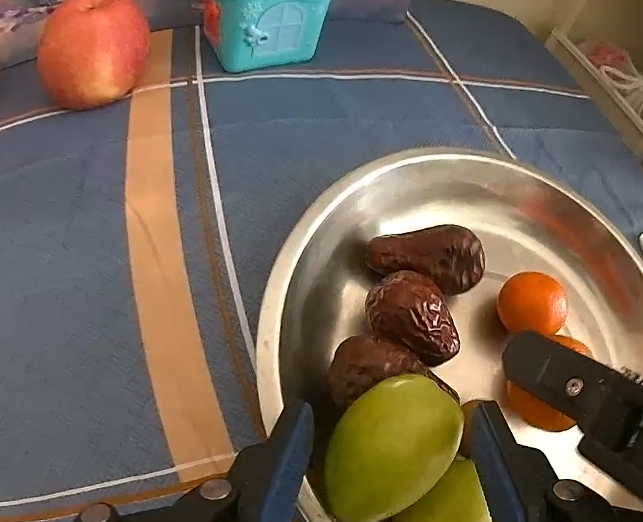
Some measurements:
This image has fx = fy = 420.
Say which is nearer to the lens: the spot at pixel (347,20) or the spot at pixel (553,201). the spot at pixel (553,201)
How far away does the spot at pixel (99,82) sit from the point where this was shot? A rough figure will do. 20cm
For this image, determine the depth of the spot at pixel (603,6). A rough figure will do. 40cm
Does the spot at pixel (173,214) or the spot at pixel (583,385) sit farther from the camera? the spot at pixel (173,214)
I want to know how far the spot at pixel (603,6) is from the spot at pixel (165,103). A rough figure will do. 56cm
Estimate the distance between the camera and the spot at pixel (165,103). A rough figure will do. 23cm
